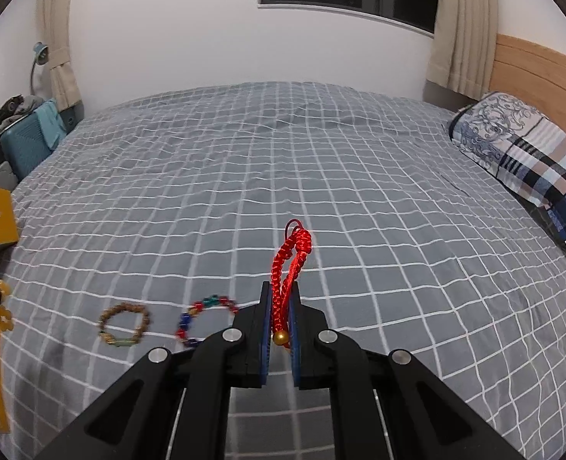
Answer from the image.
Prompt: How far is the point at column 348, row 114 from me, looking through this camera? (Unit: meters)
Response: Roughly 0.691 m.

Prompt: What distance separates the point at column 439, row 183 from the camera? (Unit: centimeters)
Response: Roughly 44.5 cm.

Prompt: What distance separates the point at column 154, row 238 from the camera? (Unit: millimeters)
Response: Roughly 298 mm.

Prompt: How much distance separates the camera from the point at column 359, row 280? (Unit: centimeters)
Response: Roughly 24.9 cm.

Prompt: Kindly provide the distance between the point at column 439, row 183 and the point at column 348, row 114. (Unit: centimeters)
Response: Roughly 39.1 cm.

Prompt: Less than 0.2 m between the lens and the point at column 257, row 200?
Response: No.

